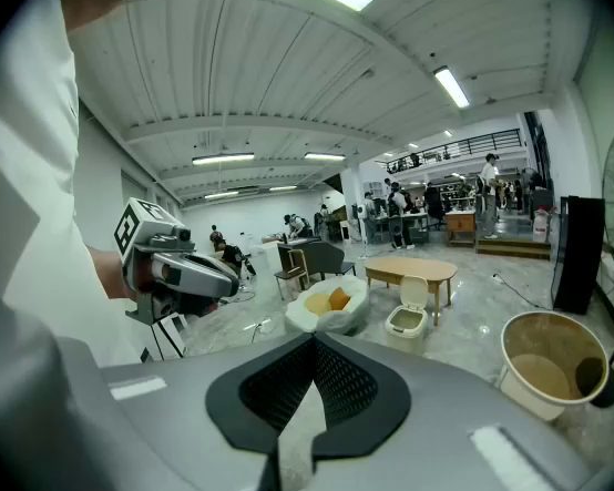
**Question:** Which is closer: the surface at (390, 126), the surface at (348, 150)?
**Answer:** Looking at the surface at (390, 126) and the surface at (348, 150), the camera sits closer to the surface at (390, 126).

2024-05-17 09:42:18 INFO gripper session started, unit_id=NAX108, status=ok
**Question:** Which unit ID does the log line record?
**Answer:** NAX108

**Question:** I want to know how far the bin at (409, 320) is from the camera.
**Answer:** The bin at (409, 320) is at a depth of 0.99 m.

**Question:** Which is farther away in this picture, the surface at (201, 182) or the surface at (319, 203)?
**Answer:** Comparing how far the surface at (201, 182) and the surface at (319, 203) are from the camera, the farther is the surface at (319, 203).

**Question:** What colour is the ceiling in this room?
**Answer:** The ceiling is white.

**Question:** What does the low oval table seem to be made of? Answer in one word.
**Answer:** Wood

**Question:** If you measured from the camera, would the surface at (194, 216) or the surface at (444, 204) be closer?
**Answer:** Of the two, the surface at (194, 216) and the surface at (444, 204), the one nearest the camera is the surface at (444, 204).

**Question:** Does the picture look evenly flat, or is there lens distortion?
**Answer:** There is strong fisheye distortion, with straight lines bending and the corners darkened.

